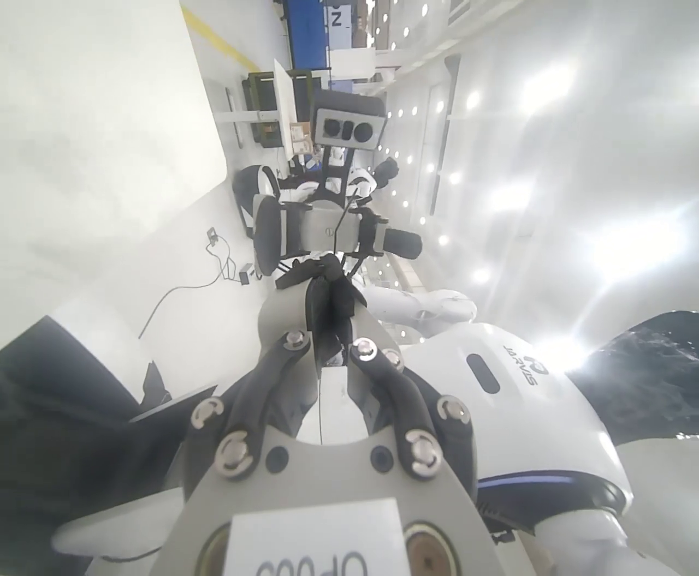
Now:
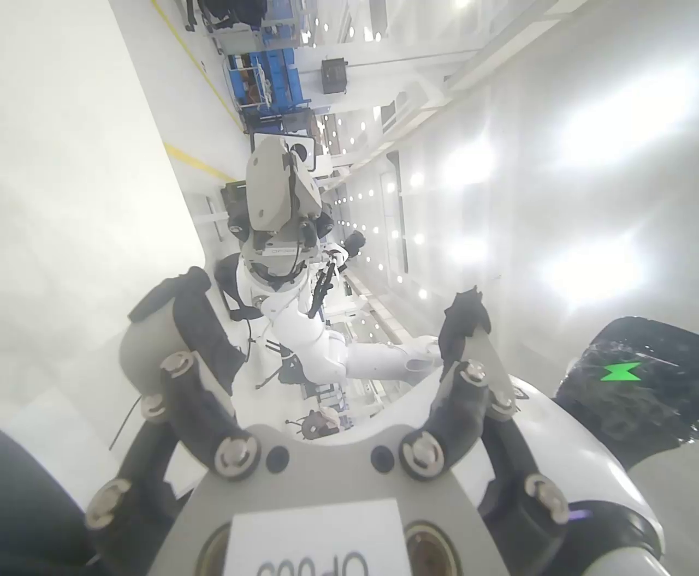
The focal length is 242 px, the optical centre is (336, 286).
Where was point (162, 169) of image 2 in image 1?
[177, 40]
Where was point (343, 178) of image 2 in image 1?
[385, 85]
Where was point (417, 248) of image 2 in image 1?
[450, 188]
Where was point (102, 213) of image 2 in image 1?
[110, 92]
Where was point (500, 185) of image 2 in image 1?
[573, 123]
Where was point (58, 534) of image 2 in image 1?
[104, 399]
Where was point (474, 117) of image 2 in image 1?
[575, 14]
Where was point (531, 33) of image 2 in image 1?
out of view
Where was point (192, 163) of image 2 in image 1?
[209, 38]
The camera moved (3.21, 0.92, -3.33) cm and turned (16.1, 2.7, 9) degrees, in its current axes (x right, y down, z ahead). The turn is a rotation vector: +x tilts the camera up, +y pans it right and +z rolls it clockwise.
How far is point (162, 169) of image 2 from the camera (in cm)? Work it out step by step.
Match in image 1: (177, 40)
Lens distortion: small
With the camera's turn undone = (177, 40) rotated by (-16.1, -2.7, -9) degrees = (166, 167)
Disparity in x = 166 - 162 = 4 px, too small to triangulate
Depth: about 56.1 cm
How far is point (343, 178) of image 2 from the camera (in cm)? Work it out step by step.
Match in image 1: (385, 85)
Lens distortion: small
With the camera's turn undone = (385, 85) rotated by (-16.1, -2.7, -9) degrees = (344, 177)
Disparity in x = 344 - 343 = 1 px, too small to triangulate
Depth: about 836.2 cm
